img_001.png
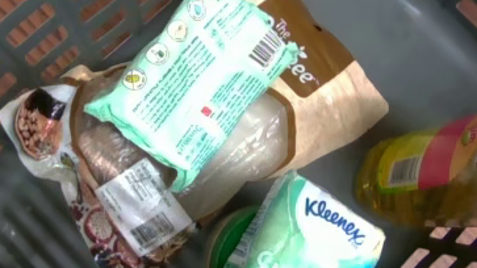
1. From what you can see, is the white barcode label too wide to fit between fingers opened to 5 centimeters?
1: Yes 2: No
2
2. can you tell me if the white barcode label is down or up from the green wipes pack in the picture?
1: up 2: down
2
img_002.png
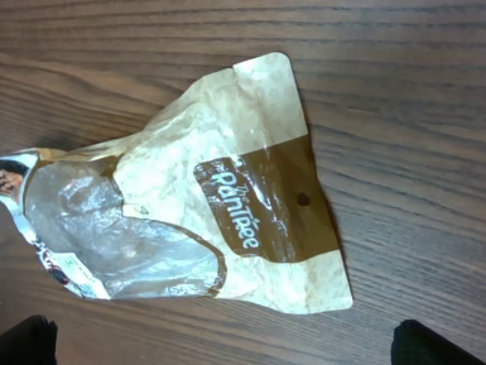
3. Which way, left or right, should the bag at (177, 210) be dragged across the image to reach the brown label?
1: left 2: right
2
